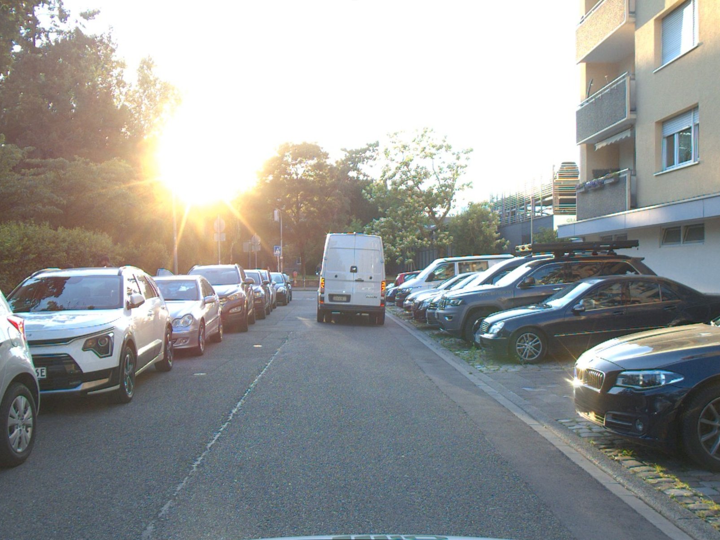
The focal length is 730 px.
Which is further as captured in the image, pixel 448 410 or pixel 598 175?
pixel 598 175

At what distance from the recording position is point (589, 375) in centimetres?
668

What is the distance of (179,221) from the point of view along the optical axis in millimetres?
39134

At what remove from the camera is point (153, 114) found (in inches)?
2337

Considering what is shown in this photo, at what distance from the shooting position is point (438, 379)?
10820 millimetres

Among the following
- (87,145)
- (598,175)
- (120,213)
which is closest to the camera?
(598,175)

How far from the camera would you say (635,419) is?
5.87 metres

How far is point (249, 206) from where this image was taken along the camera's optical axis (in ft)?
256

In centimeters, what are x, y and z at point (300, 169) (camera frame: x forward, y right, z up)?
(7853, -648, 1033)

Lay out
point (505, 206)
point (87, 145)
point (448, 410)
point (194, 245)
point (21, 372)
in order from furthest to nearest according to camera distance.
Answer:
point (505, 206), point (87, 145), point (194, 245), point (448, 410), point (21, 372)

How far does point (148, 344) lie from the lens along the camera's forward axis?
9.48 metres

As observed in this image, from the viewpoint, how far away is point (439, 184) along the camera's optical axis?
6110 cm

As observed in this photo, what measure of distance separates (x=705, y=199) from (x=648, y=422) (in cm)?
1232

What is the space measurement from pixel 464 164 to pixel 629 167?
34095mm

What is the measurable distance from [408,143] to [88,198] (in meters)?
32.6

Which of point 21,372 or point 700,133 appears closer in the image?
point 21,372

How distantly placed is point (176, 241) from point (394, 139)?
102ft

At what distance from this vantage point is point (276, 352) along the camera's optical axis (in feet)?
44.8

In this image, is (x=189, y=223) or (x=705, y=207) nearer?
(x=705, y=207)

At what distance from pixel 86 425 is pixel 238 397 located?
1.97 m

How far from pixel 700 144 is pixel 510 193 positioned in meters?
56.6

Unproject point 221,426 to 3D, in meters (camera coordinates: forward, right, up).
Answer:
(7.06, -1.34, -1.45)

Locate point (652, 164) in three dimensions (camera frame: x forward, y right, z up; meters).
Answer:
(20.76, 8.32, 2.87)
